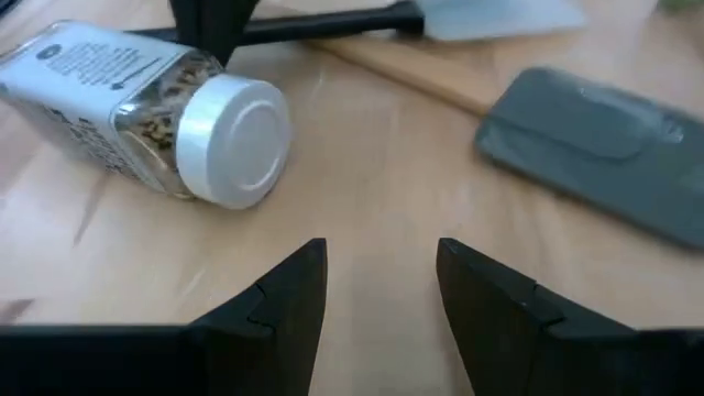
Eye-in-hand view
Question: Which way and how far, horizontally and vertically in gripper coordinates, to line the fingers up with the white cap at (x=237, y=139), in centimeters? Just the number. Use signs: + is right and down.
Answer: -4.8, -3.3

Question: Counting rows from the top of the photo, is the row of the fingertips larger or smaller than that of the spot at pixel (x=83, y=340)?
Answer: smaller

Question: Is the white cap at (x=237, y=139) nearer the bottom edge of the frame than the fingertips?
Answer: no

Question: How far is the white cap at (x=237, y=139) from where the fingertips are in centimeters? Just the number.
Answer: 6.1

